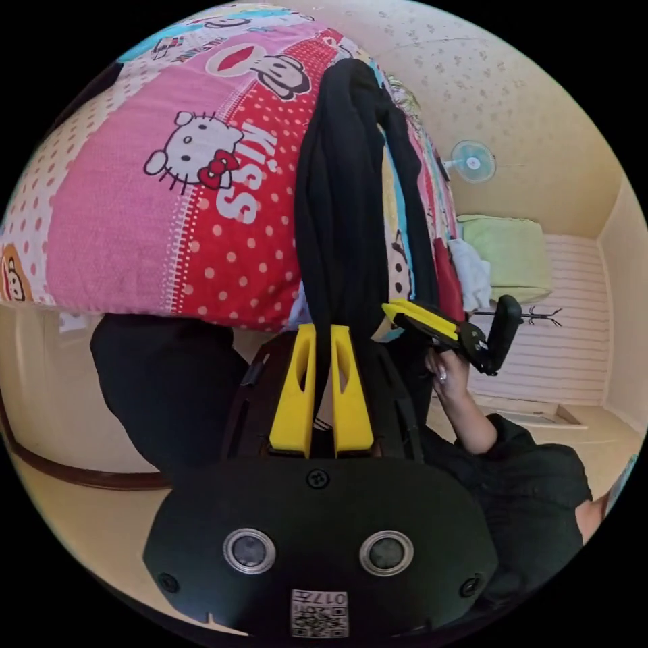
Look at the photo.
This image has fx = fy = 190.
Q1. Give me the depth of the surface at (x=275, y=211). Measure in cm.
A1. Around 14.8 centimeters

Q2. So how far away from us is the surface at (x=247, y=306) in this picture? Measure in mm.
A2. Around 169 millimeters

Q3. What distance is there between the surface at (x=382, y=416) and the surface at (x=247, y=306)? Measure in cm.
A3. Around 14.9 centimeters

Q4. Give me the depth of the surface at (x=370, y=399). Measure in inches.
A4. Around 3.0 inches

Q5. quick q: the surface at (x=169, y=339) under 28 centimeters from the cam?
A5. Yep

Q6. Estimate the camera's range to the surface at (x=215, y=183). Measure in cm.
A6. Around 10.4 centimeters

